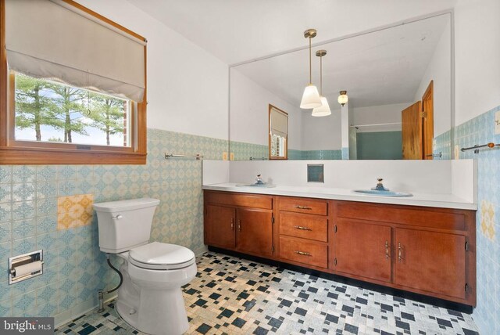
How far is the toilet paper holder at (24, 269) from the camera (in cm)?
140.7
